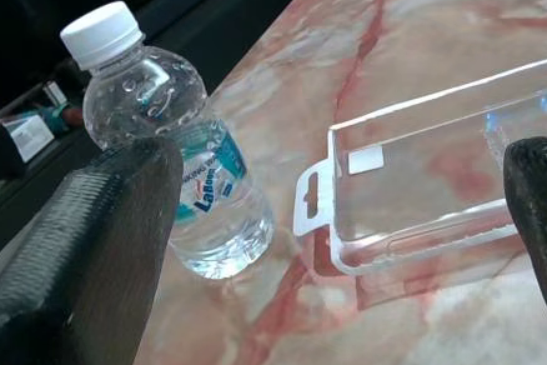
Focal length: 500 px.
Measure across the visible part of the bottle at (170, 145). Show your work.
Actual span ≈ 13.1 cm
Edges: (85, 16), (249, 263)
Span in pixels = √((249 − 85)² + (263 − 16)²) = 296 px
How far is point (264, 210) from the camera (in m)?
0.246
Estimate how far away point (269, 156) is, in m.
0.310
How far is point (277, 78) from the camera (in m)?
0.412
